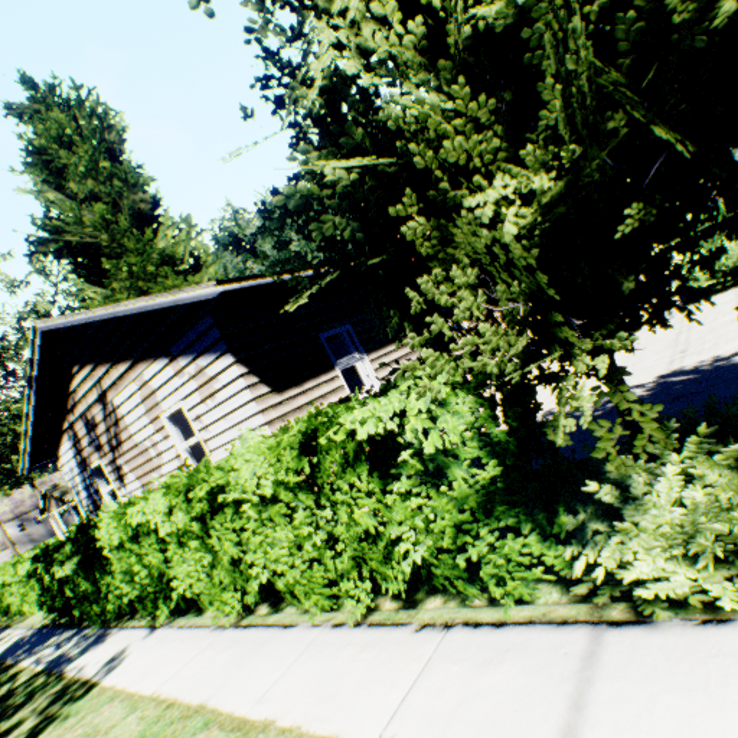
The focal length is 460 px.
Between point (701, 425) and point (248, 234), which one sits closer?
point (701, 425)

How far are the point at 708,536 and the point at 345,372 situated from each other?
58.4 ft

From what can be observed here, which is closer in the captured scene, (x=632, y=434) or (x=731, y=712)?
(x=731, y=712)

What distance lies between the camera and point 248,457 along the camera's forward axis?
5354mm

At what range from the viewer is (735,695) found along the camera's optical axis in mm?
2155

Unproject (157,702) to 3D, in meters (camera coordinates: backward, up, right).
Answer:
(-5.36, -3.86, -2.41)

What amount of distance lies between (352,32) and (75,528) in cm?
1079

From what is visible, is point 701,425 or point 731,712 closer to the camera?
point 731,712

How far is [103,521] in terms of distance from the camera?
361 inches

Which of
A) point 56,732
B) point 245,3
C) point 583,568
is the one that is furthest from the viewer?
point 56,732

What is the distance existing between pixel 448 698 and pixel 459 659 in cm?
36

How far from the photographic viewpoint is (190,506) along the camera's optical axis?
676cm

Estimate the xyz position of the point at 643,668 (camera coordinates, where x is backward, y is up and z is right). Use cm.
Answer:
(-257, -178, 164)

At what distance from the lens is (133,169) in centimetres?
2133

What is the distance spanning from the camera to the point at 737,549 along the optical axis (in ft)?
8.75

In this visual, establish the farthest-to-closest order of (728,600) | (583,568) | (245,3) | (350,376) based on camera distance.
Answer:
1. (350,376)
2. (583,568)
3. (245,3)
4. (728,600)

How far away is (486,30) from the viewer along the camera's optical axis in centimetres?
278

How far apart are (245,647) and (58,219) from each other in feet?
69.1

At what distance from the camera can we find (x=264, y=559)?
19.3 ft

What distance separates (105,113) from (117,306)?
17.5 meters

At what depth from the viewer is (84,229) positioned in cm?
1983

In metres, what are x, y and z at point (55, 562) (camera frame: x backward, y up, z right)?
(-10.18, -4.16, -6.63)

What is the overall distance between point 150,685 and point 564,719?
5570 mm
